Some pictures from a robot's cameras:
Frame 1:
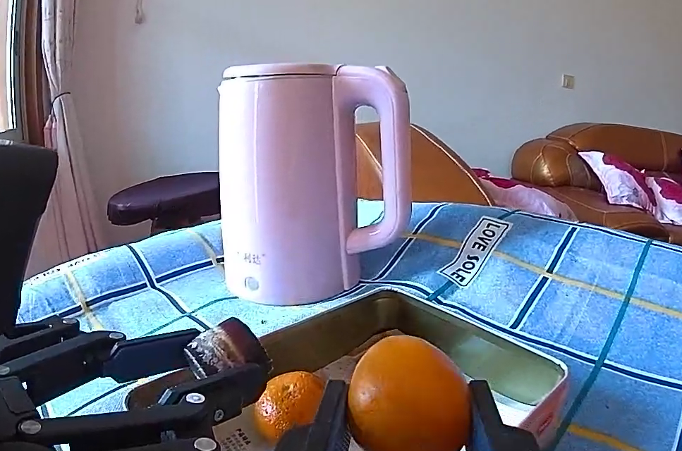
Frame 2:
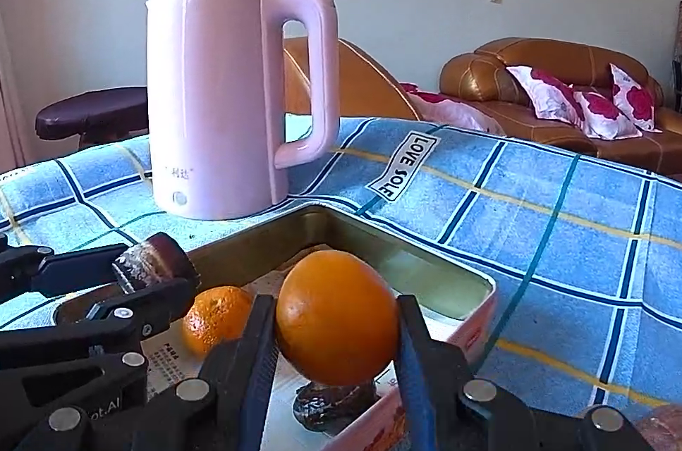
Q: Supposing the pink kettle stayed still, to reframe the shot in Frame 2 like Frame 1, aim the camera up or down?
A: Up.
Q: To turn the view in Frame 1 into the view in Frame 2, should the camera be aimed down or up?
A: Down.
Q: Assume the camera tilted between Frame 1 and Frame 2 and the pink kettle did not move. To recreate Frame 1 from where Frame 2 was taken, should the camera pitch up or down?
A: Up.
